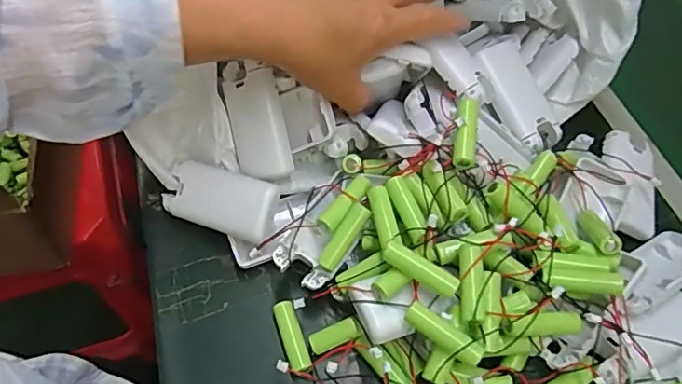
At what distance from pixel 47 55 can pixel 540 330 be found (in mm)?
327

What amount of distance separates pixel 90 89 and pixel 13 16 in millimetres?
52

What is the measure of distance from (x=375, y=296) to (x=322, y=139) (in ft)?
0.40

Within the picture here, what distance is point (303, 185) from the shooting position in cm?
42.0

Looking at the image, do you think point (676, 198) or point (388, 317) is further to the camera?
point (676, 198)

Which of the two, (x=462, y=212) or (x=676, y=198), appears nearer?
(x=462, y=212)

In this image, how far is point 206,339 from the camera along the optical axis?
0.38m

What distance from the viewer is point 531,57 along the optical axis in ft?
1.56

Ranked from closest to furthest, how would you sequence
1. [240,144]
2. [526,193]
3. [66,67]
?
[66,67]
[526,193]
[240,144]

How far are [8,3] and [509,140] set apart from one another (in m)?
0.34

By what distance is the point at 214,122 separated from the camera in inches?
15.73

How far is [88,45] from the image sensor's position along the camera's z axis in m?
0.30

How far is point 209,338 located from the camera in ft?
1.23

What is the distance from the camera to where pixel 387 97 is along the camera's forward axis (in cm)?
44.1

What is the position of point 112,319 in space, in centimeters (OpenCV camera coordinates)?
(-35.5, 19.7, 84.0)

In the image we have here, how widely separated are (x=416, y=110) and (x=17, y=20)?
0.25 m

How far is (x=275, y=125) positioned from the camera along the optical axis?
40.1 cm

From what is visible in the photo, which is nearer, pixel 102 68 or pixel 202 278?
pixel 102 68

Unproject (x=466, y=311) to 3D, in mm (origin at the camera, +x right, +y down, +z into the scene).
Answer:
(74, 71, 320)

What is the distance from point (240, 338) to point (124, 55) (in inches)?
7.86

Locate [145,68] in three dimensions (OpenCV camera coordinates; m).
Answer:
(-0.116, -0.073, 0.322)

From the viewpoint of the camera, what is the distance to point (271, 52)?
34.2 cm

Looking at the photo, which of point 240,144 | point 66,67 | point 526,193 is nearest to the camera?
point 66,67
